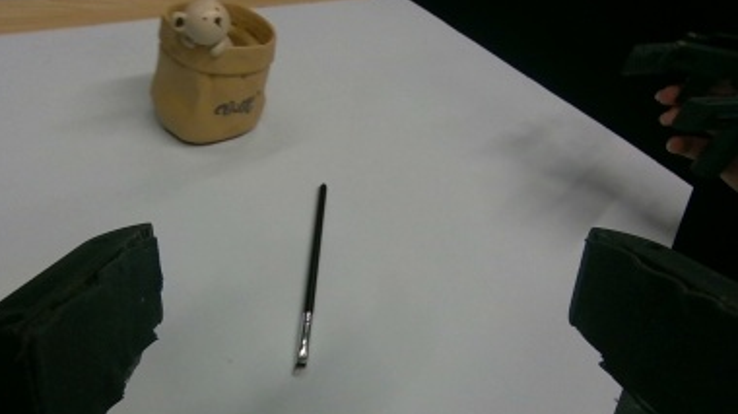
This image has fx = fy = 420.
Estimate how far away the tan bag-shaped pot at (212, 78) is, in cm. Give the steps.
Physical size ≈ 7.3 cm
Edges: (158, 62), (266, 77)
Apparent size = √((266 - 158)² + (77 - 62)²) = 109 px
Depth = focal length × physical size / apparent size = 420 × 7.3 / 109 = 28.1 cm
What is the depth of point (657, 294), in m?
0.07
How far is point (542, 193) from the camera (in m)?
0.41
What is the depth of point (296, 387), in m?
0.22
